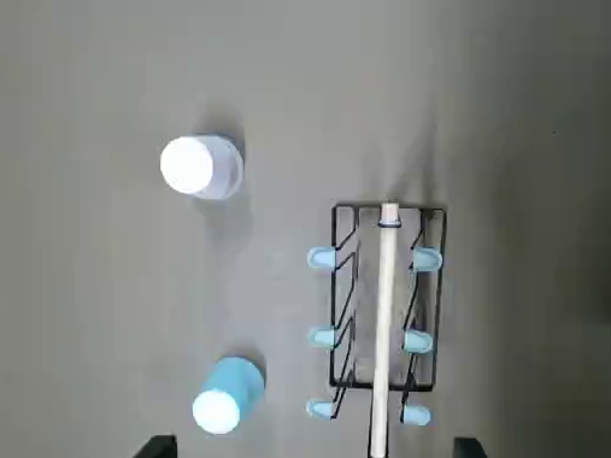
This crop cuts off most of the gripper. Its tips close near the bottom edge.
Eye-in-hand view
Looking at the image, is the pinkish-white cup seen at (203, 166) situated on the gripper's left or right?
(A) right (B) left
B
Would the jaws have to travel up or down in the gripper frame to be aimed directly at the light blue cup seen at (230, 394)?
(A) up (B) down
B
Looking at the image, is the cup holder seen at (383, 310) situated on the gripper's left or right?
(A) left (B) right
B
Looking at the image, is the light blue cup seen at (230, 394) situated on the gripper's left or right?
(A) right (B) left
B
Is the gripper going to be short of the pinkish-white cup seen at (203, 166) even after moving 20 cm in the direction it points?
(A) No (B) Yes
B
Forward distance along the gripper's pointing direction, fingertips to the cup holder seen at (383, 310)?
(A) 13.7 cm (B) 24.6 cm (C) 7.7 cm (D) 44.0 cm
B
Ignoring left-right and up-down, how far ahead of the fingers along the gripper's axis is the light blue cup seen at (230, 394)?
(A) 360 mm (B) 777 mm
A
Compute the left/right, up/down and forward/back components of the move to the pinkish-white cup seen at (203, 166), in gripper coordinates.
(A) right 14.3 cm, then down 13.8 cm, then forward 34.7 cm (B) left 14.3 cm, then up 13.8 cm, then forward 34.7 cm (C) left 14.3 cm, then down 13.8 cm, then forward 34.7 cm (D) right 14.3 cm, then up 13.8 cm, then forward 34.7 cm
B
